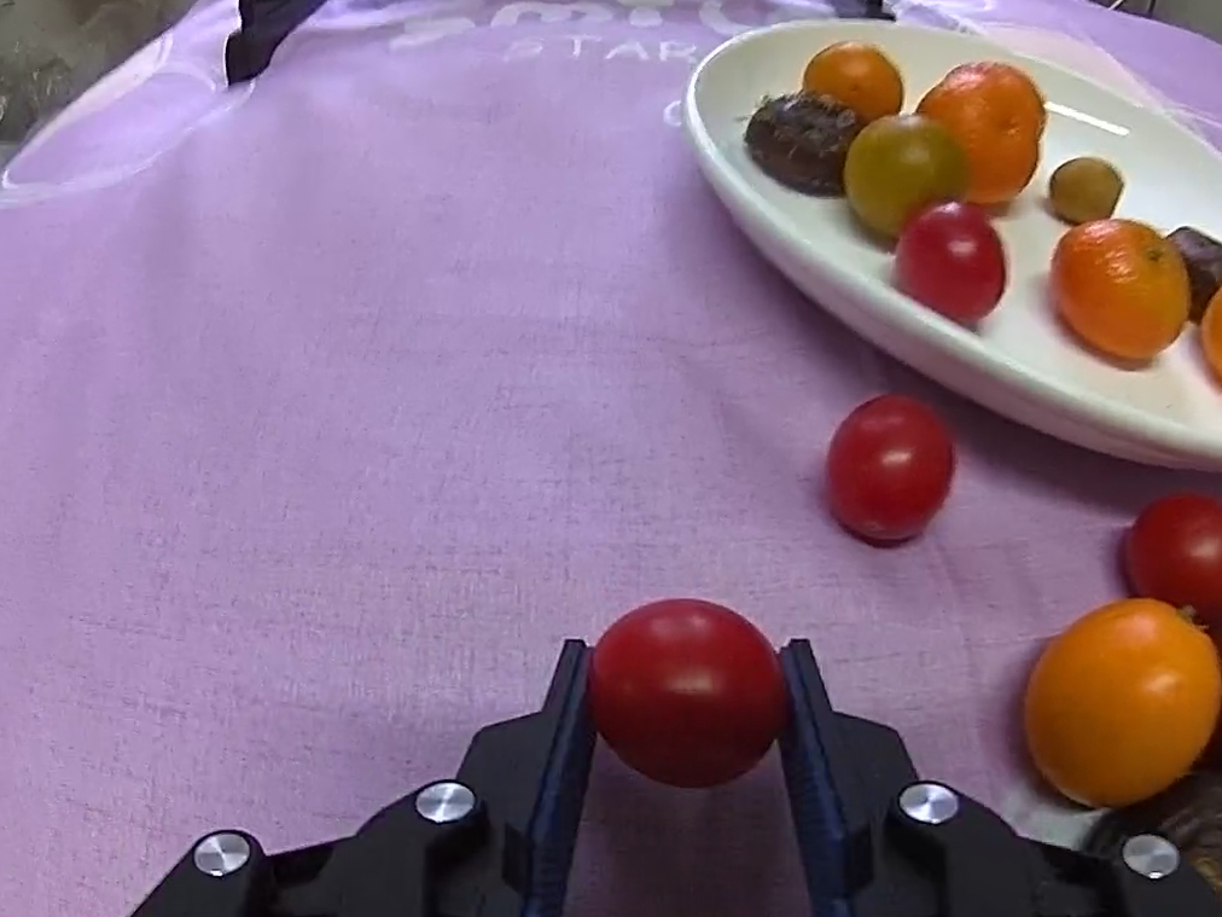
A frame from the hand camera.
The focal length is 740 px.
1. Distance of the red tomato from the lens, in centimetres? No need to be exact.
10 centimeters
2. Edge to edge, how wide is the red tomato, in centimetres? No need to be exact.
3 centimeters
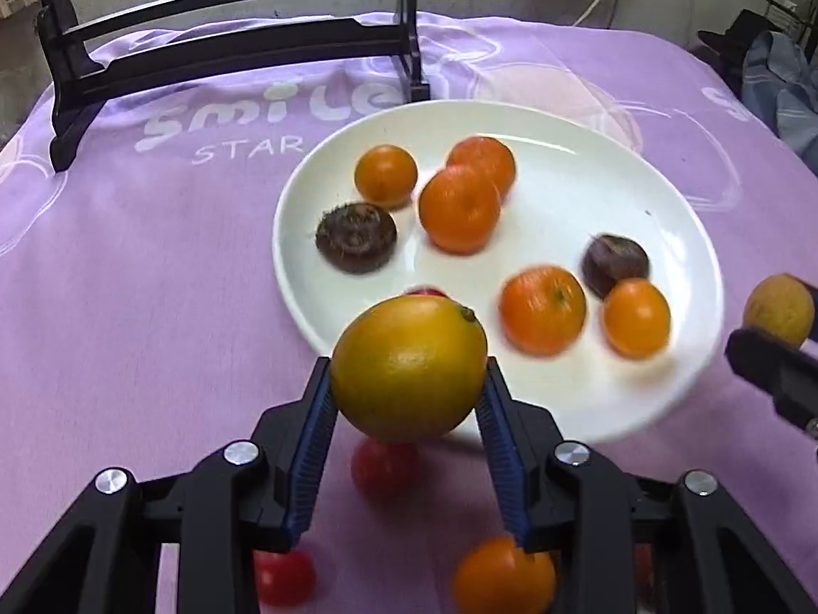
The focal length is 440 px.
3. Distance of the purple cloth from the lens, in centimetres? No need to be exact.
22 centimeters
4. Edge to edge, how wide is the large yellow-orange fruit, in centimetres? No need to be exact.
4 centimeters
